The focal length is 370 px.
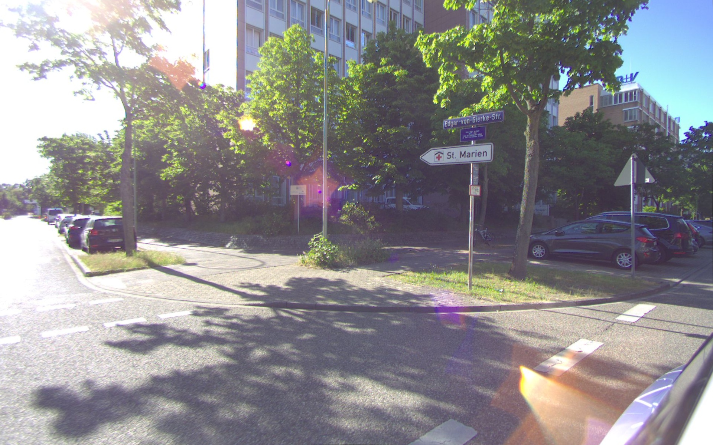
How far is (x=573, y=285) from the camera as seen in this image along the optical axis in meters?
7.73

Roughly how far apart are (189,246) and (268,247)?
431 centimetres

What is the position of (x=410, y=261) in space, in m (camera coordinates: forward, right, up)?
(10.98, 1.76, -1.25)

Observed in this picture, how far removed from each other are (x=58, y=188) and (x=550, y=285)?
3048 centimetres

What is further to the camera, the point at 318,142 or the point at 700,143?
the point at 700,143

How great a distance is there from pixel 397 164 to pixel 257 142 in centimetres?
634

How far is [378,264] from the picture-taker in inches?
406

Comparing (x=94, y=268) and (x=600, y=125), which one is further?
(x=600, y=125)

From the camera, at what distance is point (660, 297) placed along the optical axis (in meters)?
7.12

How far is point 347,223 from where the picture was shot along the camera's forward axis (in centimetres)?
1813

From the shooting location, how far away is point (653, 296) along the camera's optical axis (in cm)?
717

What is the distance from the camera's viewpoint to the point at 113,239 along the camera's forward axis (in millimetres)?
14321

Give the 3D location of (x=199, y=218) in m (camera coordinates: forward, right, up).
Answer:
(26.52, -10.95, -0.01)

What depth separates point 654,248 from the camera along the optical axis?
10794 millimetres

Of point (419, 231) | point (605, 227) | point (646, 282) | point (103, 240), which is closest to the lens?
point (646, 282)

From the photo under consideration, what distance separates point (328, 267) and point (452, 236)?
12.3 metres

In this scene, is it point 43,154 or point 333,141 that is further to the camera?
point 43,154

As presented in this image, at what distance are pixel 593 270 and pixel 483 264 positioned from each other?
10.3 ft

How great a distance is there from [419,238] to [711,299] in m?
12.1

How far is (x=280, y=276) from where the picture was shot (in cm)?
883

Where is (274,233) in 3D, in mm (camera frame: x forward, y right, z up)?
(15444, -3228, -615)

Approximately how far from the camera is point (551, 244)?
12.8m

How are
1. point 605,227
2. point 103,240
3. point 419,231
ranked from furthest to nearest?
1. point 419,231
2. point 103,240
3. point 605,227
